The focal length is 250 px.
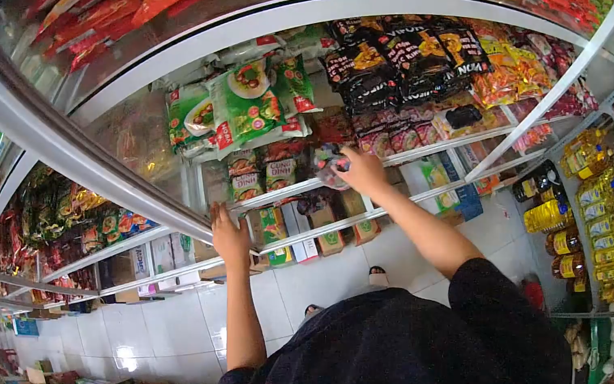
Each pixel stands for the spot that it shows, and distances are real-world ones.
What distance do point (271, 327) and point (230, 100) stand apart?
4.019 feet

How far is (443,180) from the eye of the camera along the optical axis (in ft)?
3.60

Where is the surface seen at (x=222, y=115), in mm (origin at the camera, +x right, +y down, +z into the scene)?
(-150, -134, 406)

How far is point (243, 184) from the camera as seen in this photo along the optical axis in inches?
32.64

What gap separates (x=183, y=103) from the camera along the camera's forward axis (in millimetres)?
432

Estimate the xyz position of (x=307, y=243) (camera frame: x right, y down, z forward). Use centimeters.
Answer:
(0.1, 21.6, 103.8)

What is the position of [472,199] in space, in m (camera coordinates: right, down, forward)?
(0.838, 0.027, 1.064)

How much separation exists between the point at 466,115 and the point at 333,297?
1054 mm

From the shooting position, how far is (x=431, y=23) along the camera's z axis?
44.8cm

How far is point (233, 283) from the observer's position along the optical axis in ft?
1.39

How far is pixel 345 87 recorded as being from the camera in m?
0.47

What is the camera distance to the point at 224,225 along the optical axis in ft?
1.50

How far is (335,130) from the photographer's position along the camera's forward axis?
0.83 meters

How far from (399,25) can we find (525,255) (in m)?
1.61

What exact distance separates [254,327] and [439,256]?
1.101ft

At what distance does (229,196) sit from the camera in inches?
33.63
